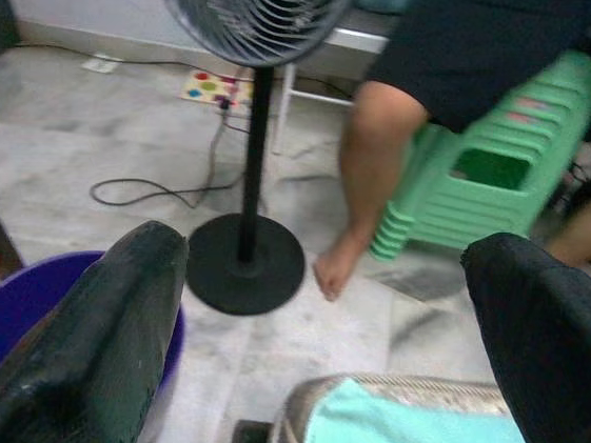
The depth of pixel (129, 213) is 1.074 metres.
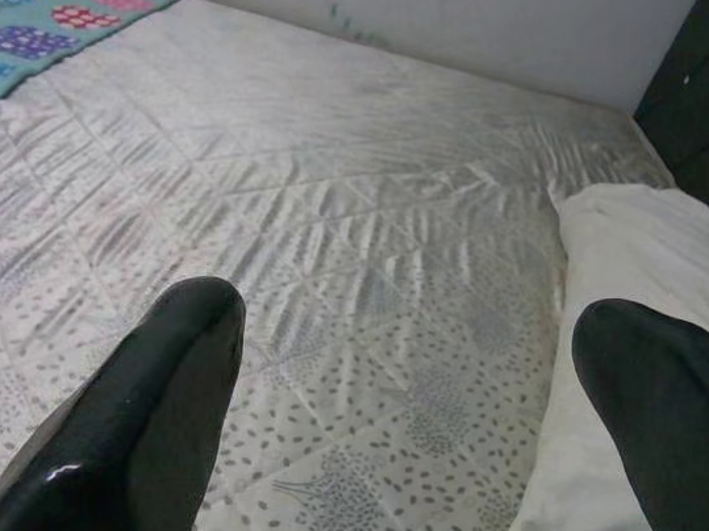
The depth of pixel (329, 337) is 0.577 metres.
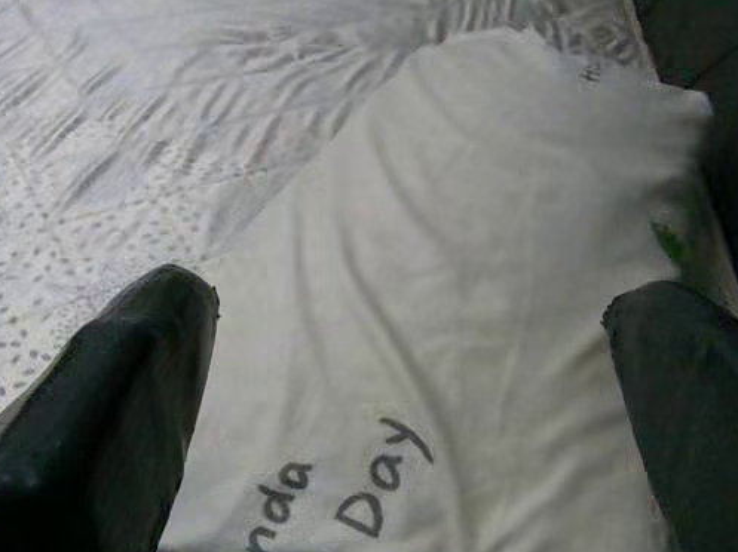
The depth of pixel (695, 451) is 0.079 metres.
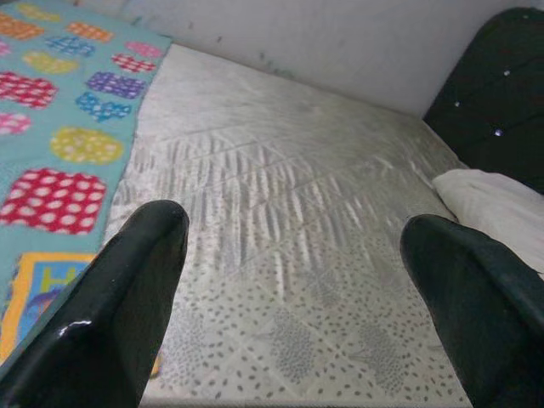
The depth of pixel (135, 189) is 0.636 metres.
